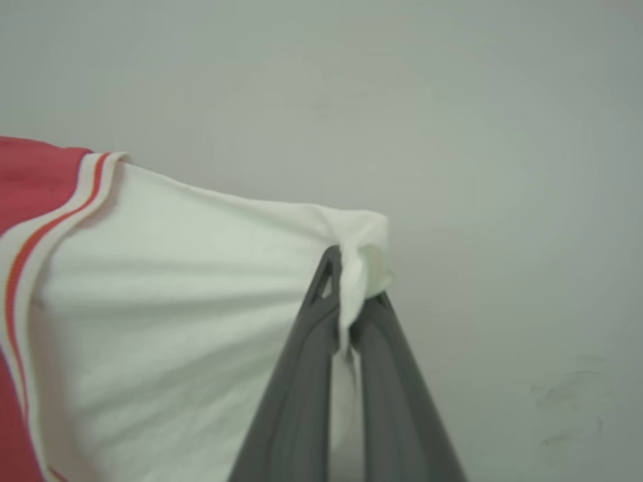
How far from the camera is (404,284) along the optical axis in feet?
1.154

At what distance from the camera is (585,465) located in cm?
43.7

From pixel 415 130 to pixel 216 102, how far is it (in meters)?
0.185

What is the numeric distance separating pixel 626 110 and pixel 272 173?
1.112 feet

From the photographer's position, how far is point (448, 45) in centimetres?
27.6

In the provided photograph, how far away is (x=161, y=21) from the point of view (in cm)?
29.0

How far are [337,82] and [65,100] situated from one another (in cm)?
25.5

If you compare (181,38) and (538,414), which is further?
(538,414)

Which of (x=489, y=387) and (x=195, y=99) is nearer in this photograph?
(x=195, y=99)

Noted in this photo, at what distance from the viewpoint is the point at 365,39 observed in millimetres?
291

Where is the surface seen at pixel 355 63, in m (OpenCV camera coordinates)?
(0.031, -0.160, 0.287)

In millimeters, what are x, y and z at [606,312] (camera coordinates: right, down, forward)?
(327, 82, 345)

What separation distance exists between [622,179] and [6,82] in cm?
59.9

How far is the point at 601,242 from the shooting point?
31.6 centimetres

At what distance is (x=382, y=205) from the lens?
1.058 feet

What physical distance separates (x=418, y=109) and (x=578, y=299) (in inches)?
10.96

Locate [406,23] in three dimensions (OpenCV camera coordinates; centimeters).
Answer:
(7.7, -19.7, 28.4)

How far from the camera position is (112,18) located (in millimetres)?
286

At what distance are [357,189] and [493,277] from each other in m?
0.177

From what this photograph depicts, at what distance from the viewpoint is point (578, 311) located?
34.7cm

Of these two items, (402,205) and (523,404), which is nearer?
(402,205)
